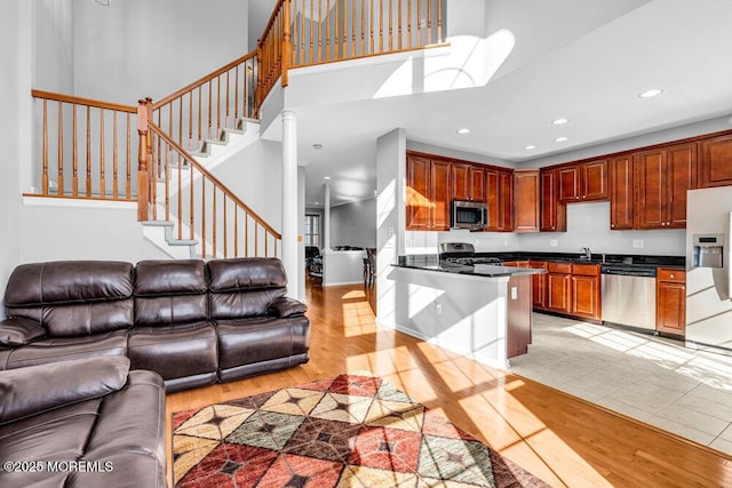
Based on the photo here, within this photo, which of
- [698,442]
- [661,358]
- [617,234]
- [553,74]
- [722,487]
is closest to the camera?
[722,487]

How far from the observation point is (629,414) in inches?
91.2

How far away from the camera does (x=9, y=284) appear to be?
2641mm

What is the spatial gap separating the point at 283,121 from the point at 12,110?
2.36 metres

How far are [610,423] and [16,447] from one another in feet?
9.70

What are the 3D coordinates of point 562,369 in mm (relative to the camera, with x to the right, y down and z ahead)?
(1787, 1146, 3123)

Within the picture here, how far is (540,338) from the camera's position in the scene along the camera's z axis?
4105 mm

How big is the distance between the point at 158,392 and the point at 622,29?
3.50m

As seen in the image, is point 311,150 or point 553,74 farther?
point 311,150

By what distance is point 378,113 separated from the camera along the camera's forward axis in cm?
389

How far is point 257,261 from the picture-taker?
354cm

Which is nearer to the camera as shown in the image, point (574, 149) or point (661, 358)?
point (661, 358)

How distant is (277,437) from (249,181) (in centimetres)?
392

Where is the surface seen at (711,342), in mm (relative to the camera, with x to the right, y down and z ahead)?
(3631, 1032, 3598)

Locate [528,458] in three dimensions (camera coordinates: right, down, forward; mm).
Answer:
(877, 1157, 1845)

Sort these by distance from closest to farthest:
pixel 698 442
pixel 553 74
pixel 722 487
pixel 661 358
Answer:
pixel 722 487 → pixel 698 442 → pixel 553 74 → pixel 661 358

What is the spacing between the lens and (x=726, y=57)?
8.62 feet

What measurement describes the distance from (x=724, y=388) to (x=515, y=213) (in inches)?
141

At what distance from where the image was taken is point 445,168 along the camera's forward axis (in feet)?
16.6

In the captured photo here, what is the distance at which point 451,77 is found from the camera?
126 inches

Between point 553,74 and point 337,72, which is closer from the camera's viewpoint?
point 553,74

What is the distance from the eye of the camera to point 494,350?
321cm

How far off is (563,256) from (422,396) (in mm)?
4346
